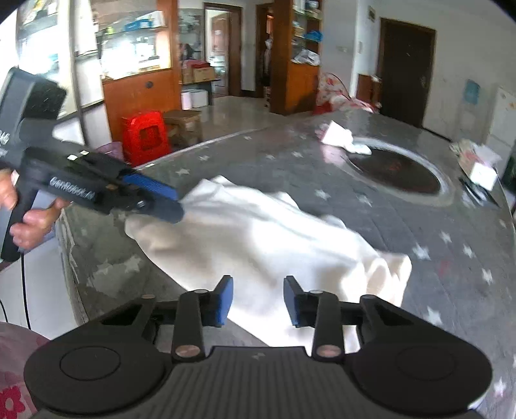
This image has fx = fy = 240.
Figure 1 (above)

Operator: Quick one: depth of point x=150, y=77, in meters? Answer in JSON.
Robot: {"value_m": 1.65}
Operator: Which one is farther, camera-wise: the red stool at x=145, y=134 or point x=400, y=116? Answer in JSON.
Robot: {"value": "point x=400, y=116"}
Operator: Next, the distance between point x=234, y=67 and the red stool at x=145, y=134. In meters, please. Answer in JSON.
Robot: {"value_m": 3.43}
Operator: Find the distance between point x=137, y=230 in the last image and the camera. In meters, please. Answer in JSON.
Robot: {"value_m": 0.23}
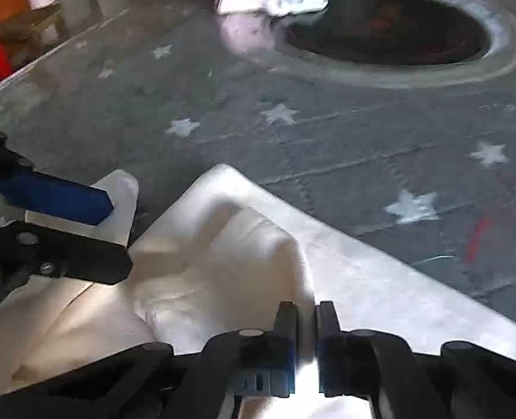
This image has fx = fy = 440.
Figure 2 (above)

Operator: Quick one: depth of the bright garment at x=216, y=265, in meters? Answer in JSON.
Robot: {"value_m": 0.18}
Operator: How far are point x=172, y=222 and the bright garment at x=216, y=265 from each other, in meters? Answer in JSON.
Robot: {"value_m": 0.04}
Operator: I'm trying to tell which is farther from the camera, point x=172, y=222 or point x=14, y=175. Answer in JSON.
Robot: {"value": "point x=172, y=222"}
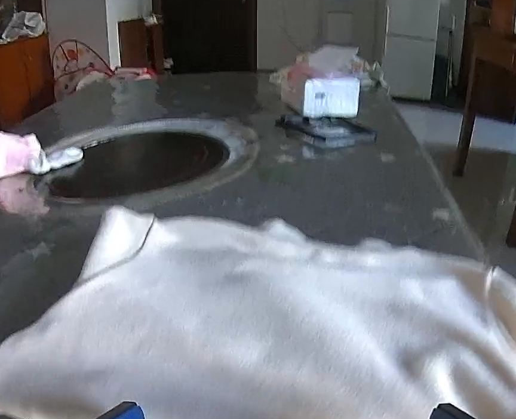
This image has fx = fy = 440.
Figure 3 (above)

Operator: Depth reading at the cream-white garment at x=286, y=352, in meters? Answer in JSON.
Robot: {"value_m": 0.19}
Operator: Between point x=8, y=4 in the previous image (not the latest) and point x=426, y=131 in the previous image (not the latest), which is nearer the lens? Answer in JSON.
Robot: {"value": "point x=426, y=131 in the previous image (not the latest)"}
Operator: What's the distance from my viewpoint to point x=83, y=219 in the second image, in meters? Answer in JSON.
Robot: {"value_m": 0.21}
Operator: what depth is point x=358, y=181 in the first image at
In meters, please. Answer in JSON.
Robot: {"value_m": 0.39}
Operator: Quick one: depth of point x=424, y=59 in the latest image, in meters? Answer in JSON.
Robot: {"value_m": 3.67}
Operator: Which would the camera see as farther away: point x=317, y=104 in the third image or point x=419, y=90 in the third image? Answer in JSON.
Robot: {"value": "point x=419, y=90 in the third image"}
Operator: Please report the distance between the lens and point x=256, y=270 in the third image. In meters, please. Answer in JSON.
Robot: {"value_m": 0.24}
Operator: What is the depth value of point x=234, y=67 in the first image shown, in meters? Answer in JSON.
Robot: {"value_m": 4.02}
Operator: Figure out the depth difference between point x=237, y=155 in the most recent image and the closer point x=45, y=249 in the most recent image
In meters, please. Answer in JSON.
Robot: {"value_m": 0.17}
